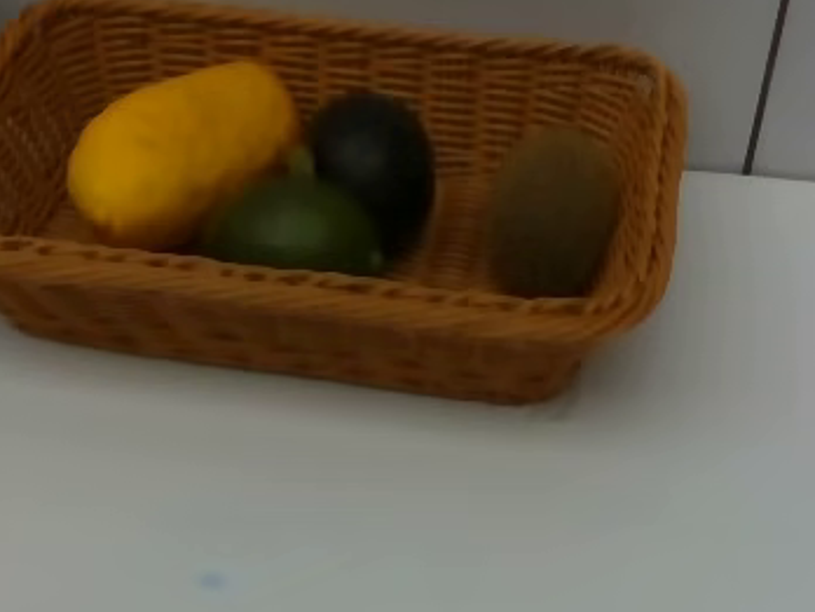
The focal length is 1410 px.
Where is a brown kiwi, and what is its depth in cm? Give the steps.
Position in the image: (558, 191)
Edge pixels: (490, 212), (617, 212)
Apparent size = 617 - 490 = 127 px
Real size ≈ 5.1 cm
Depth = focal length × real size / apparent size = 1410 × 5.1 / 127 = 56.6 cm
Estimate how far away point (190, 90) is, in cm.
59.2
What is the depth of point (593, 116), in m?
0.638
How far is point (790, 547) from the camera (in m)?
0.503
